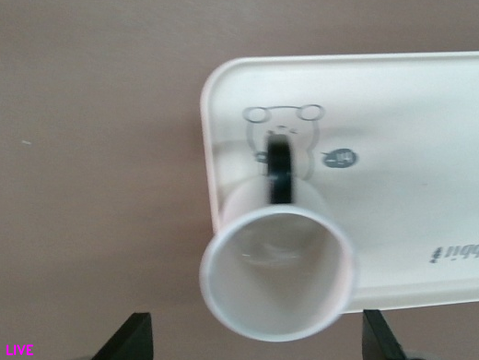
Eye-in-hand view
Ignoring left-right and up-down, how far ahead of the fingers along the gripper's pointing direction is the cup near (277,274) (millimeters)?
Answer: Approx. 132 millimeters.
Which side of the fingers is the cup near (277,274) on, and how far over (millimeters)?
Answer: Right by 7 millimeters.
